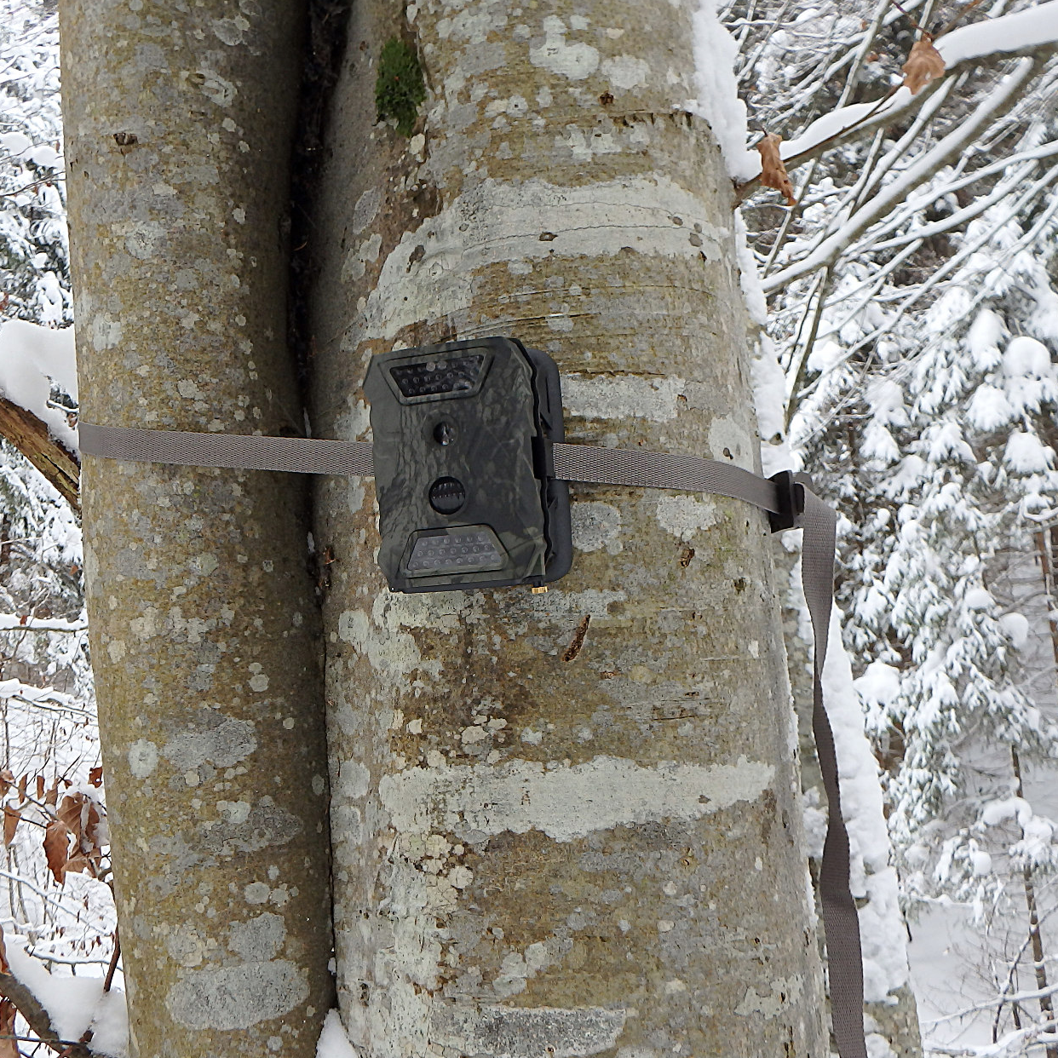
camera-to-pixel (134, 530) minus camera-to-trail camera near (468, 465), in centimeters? 8.9
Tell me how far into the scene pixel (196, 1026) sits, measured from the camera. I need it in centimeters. 65.7
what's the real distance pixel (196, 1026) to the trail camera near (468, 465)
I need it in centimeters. 33.7
